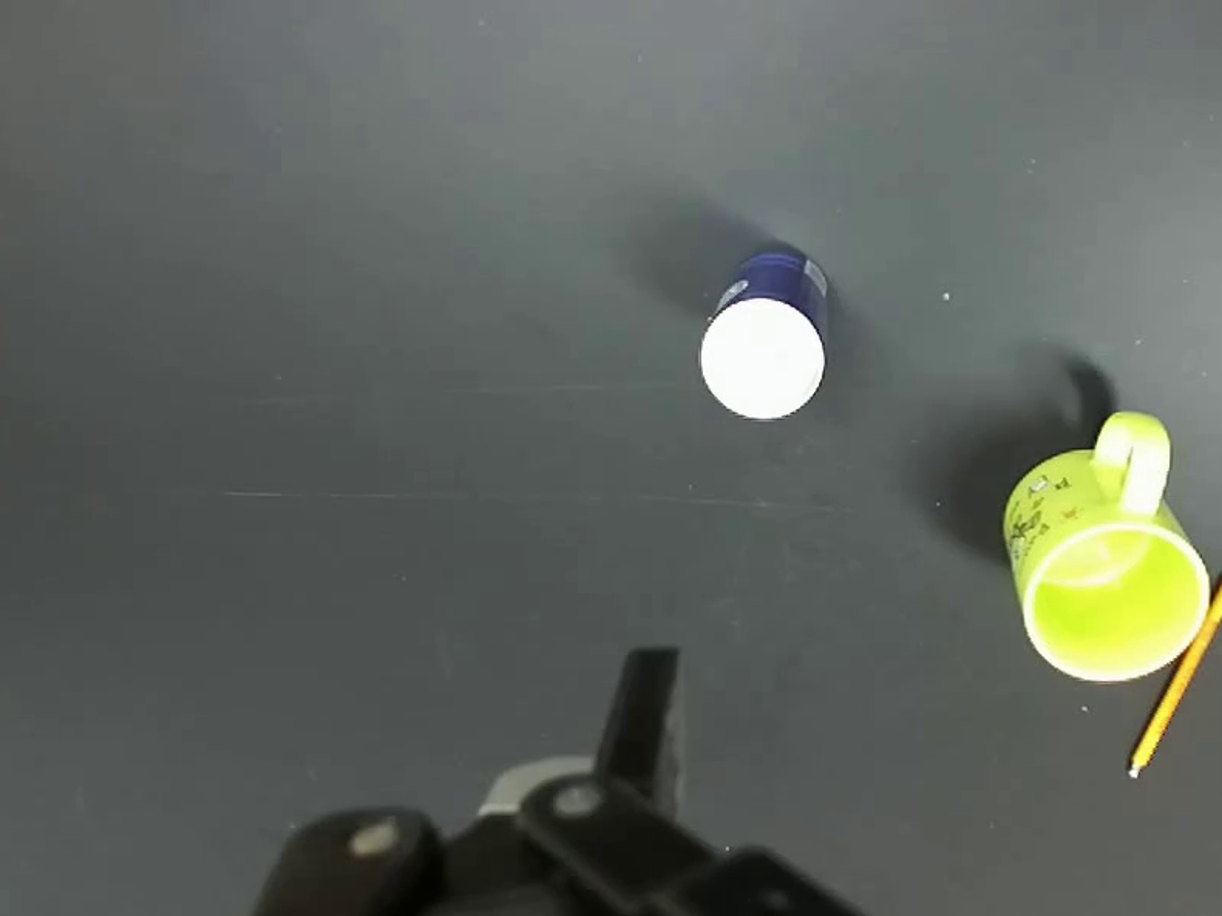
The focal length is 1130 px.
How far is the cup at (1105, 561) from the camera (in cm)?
58.4
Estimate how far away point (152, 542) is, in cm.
66.6
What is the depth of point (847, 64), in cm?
52.7
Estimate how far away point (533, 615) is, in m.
0.677
